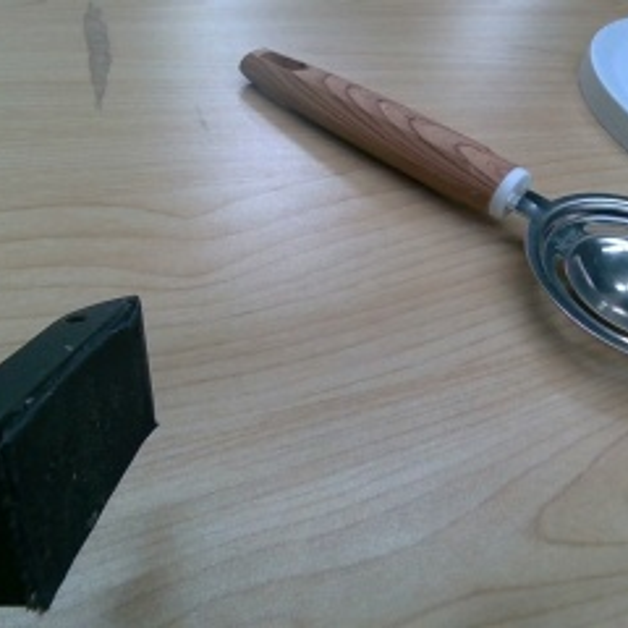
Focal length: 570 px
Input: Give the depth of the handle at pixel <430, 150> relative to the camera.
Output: about 185 millimeters
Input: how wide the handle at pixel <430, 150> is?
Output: about 19 millimeters
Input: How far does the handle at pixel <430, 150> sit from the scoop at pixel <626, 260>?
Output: about 70 millimeters
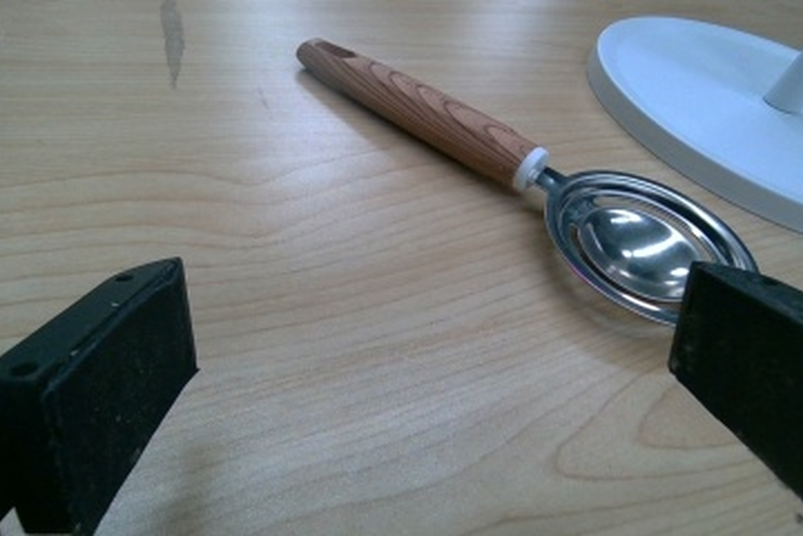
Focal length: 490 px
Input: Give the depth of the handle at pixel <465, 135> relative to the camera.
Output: about 180 millimeters
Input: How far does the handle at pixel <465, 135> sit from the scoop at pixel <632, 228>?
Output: about 68 millimeters
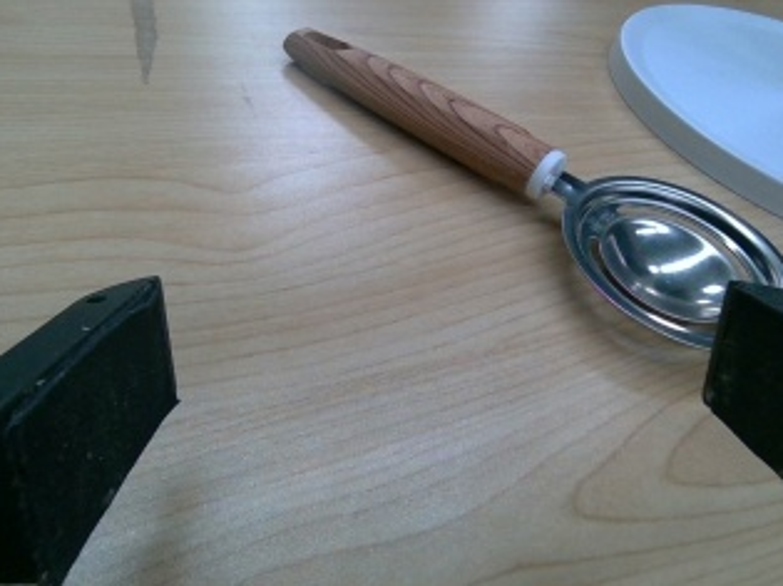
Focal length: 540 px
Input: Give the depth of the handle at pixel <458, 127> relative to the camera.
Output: about 182 millimeters
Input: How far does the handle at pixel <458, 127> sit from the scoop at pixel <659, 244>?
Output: about 74 millimeters
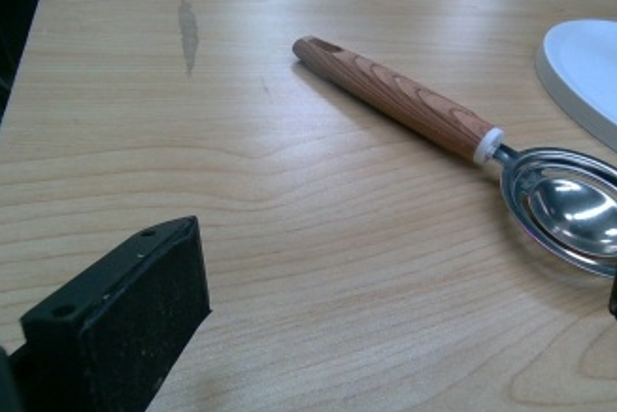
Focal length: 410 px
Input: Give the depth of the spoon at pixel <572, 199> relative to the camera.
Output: about 168 millimeters
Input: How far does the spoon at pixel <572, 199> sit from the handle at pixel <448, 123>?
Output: about 61 millimeters
